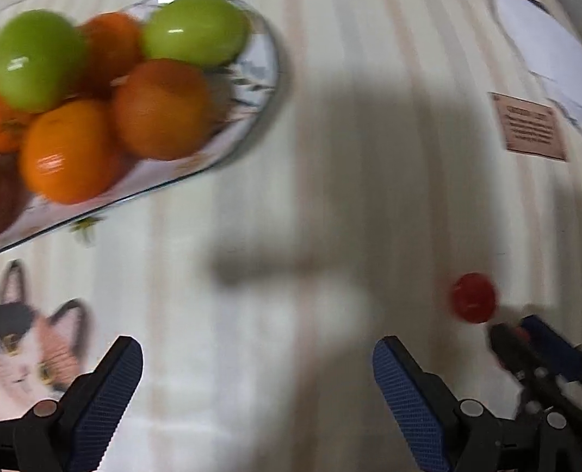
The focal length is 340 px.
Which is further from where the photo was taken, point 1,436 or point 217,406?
point 217,406

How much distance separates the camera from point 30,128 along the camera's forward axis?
135 mm

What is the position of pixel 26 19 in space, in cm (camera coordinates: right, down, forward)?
(-12.7, -11.2, 10.0)

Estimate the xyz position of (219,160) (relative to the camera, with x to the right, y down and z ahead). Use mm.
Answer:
(-36, -39, 165)

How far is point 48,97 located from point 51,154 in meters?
0.030

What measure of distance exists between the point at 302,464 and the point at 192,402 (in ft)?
0.247

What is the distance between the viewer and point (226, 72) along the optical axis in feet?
0.619

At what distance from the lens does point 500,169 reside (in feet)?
0.633

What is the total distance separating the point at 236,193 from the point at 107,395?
5.23 inches

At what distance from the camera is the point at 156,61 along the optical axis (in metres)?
0.141

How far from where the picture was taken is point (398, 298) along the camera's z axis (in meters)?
0.179

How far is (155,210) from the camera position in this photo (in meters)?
0.186

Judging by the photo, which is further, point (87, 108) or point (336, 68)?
point (336, 68)

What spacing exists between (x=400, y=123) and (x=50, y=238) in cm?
24.3

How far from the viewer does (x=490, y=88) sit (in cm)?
20.4

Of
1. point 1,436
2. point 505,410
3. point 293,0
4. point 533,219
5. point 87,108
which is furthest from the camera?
point 293,0

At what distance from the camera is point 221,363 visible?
17.2 cm

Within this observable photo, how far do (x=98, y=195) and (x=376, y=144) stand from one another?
164mm

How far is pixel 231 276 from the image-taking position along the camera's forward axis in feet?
0.590

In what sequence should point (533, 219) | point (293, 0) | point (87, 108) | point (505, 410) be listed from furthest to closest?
point (293, 0)
point (533, 219)
point (505, 410)
point (87, 108)

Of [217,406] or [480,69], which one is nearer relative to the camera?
[217,406]

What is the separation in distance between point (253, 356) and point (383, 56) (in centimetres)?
21.3

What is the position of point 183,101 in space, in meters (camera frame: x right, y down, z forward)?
(-0.049, -0.063, 0.140)
